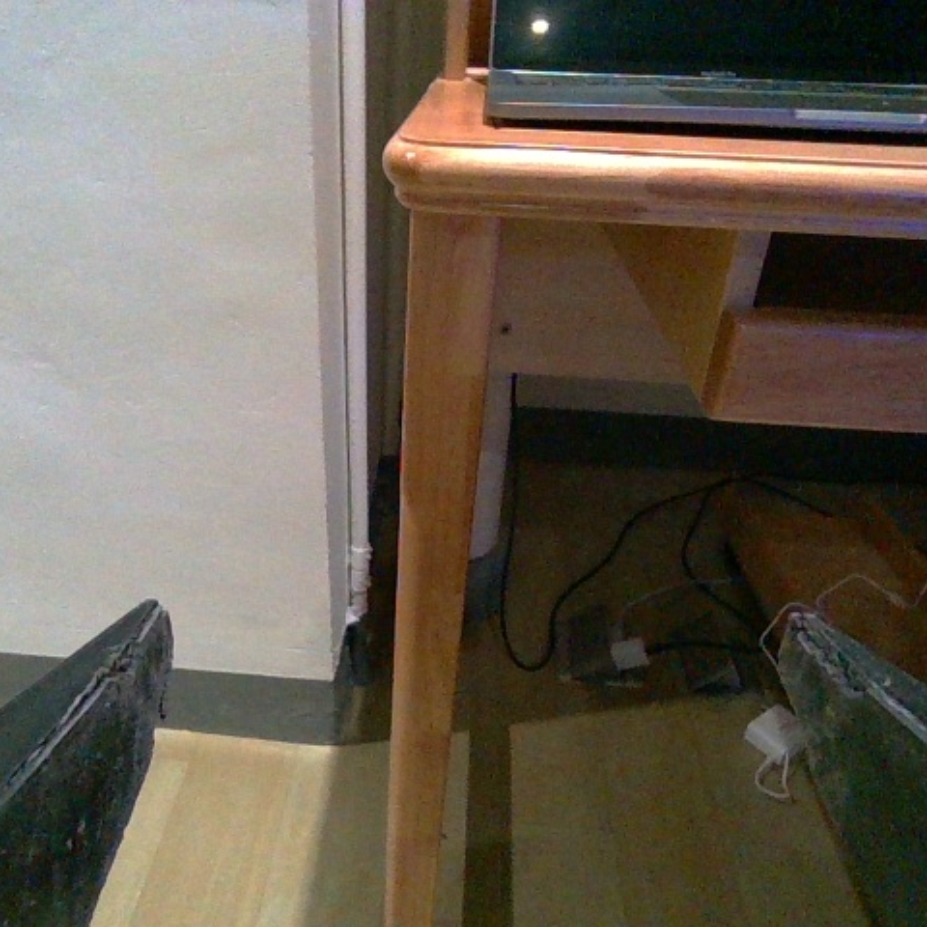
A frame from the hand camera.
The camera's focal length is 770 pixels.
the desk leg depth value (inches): 13
